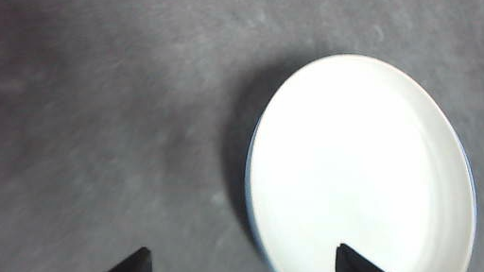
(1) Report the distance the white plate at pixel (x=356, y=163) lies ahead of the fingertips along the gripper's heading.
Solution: around 8.4 inches
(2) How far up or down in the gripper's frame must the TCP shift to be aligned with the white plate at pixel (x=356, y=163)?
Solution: 2.2 inches down
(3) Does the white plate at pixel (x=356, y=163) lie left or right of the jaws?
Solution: right
